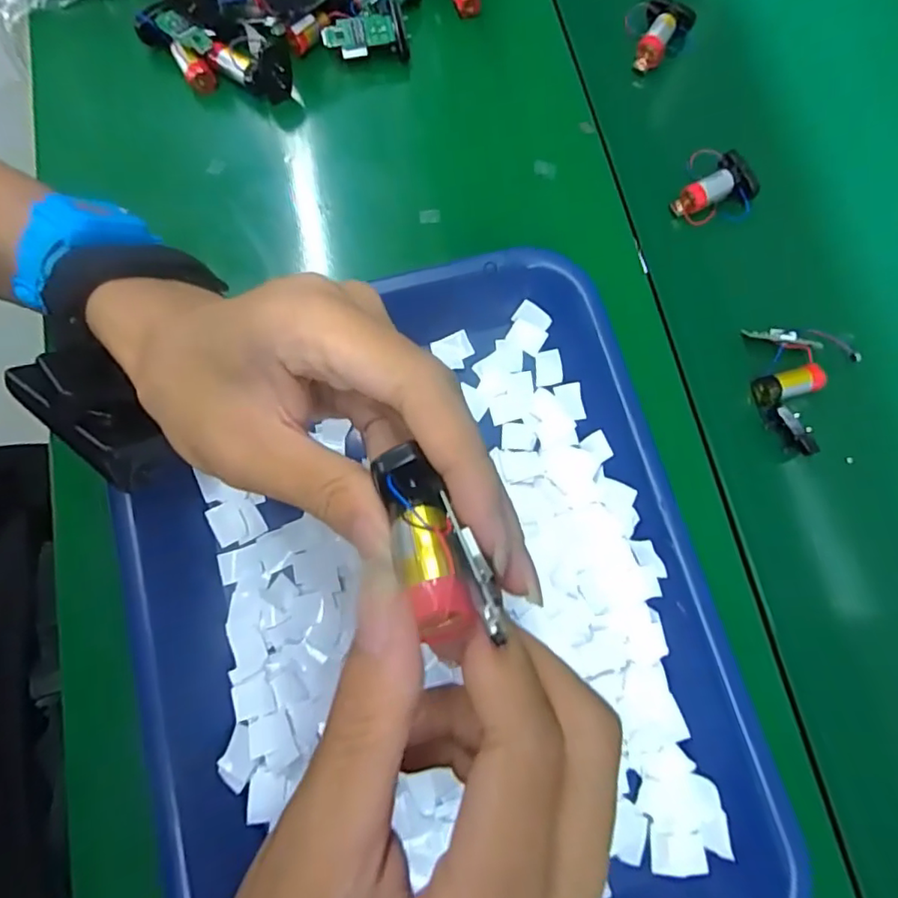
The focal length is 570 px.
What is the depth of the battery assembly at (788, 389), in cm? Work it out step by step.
Edge pixels: (802, 329), (802, 456)
Real size ≈ 7.2 cm
Size in pixels = 456 − 329 = 127 px
Distance from the camera = focal length × real size ÷ size in pixels = 570 × 7.2 ÷ 127 = 32.3 cm
